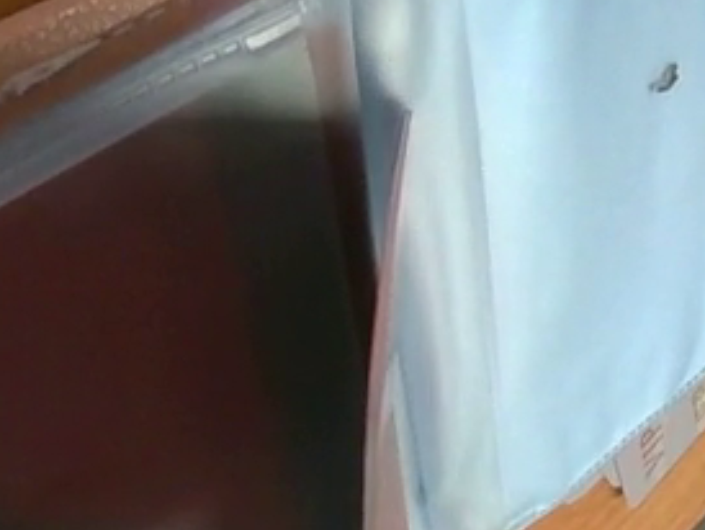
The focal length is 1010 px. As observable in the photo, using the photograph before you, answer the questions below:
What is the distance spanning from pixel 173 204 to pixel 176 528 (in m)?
0.037

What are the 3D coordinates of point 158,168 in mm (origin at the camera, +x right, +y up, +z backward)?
(-16, 8, -86)

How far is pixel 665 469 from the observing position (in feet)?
0.694

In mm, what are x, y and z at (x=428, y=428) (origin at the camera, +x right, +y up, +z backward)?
(10, -21, -129)

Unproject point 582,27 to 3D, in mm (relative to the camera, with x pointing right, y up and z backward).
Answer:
(26, 26, -112)

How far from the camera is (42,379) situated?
0.285 feet

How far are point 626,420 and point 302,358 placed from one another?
72 mm

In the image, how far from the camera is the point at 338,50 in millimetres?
94

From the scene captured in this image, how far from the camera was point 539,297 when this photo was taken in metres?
0.129

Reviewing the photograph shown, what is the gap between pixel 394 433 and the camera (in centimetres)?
12.6

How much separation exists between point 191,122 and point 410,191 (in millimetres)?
29

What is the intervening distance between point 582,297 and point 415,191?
0.039 meters

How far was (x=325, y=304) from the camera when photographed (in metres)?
0.107

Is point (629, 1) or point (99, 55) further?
point (629, 1)

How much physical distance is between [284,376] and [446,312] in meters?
0.022

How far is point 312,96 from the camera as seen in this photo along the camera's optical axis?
0.309 ft

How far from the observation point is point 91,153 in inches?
3.20

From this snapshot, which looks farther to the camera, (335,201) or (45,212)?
(335,201)

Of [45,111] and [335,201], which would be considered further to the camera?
[335,201]

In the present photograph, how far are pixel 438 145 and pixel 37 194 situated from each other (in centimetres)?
4.3

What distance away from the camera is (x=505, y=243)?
0.392 feet
